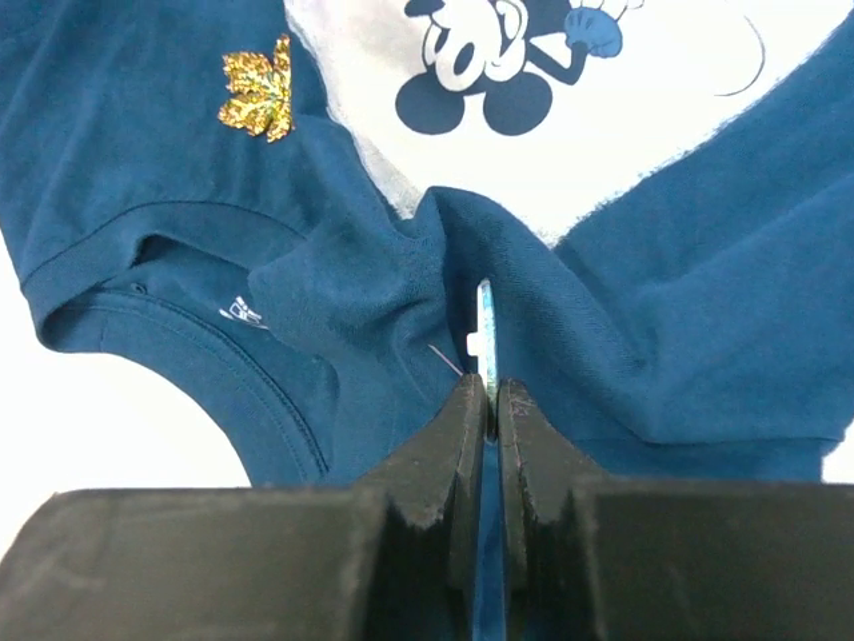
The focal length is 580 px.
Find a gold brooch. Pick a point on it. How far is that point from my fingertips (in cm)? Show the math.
Where the fingertips would meet: at (489, 391), depth ≈ 14.9 cm
Gold brooch: at (256, 112), depth ≈ 23.1 cm
Ahead = object depth − fingertip depth = 23.1 − 14.9 = 8.2 cm
Right of the fingertips ≈ -9.5 cm
Down from the fingertips ≈ -10.1 cm
Total distance = √(ahead² + right² + down²) = √(8.2² + (-9.5)² + (-10.1)²) = 16.1 cm
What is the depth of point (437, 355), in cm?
17.8
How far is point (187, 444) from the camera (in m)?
0.217
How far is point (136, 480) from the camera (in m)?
0.218
